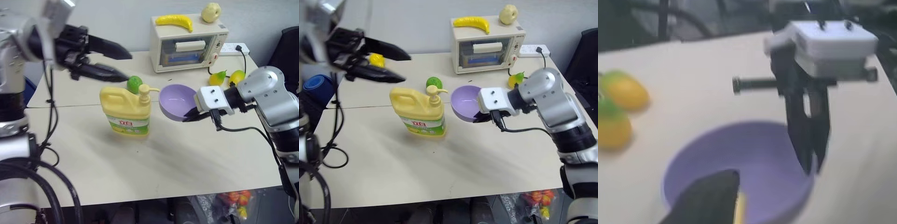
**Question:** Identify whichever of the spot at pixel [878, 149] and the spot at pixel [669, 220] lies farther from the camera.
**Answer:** the spot at pixel [878, 149]

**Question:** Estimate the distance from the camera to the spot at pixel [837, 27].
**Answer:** around 0.257 m

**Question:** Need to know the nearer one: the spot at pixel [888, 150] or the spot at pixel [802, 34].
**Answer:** the spot at pixel [802, 34]

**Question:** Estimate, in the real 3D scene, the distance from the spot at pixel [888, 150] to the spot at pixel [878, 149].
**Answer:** around 0.013 m

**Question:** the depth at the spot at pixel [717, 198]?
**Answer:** around 0.081 m

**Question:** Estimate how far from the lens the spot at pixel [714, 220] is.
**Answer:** around 0.076 m

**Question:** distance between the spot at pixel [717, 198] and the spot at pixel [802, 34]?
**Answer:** around 0.184 m

